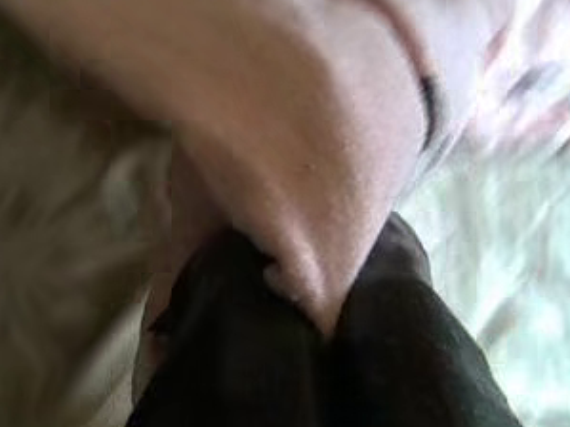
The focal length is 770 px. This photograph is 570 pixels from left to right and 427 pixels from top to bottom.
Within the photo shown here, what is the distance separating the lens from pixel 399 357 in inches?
2.47

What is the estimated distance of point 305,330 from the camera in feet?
0.21

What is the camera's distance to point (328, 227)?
68 mm

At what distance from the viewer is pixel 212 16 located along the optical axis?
7.6cm

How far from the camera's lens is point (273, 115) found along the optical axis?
0.228ft

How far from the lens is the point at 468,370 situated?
0.06m

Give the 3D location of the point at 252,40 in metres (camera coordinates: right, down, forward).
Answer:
(-0.003, -0.017, 0.073)

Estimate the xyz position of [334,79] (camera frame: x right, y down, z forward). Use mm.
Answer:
(5, -13, 76)

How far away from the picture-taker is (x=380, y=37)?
0.08 m

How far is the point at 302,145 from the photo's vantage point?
0.225 ft

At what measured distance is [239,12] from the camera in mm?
76

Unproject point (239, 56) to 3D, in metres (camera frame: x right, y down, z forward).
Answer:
(-0.005, -0.015, 0.072)
